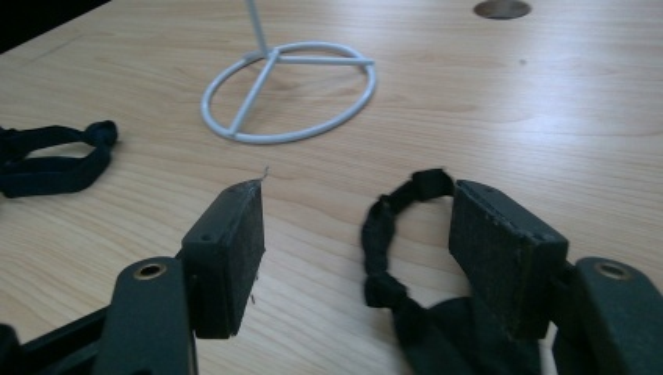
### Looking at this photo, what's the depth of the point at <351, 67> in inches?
Approx. 10.8 inches

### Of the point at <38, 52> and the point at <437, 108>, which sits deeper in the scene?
The point at <38, 52>

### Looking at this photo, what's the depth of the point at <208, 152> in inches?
Approx. 9.0 inches

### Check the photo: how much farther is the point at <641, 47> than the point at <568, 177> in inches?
Approx. 2.6 inches

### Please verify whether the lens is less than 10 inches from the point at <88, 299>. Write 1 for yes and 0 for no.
1

